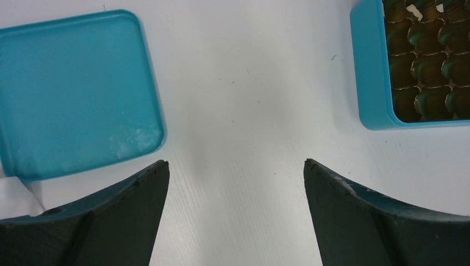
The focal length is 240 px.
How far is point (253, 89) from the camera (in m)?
0.32
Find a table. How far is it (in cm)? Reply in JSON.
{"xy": [249, 83], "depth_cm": 31.6}
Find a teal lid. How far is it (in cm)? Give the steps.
Pixel: (72, 94)
Endpoints: (61, 19), (86, 170)
Size in the image = √((86 - 61)² + (170 - 19)²) = 153 px
Physical size ≈ 19.4 cm
Distance from the camera = focal length · physical size / size in the image = 240 · 19.4 / 153 = 30.4 cm
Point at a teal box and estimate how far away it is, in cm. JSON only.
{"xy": [368, 66], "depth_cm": 30.2}
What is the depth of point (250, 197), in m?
0.31
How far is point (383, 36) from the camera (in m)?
0.27
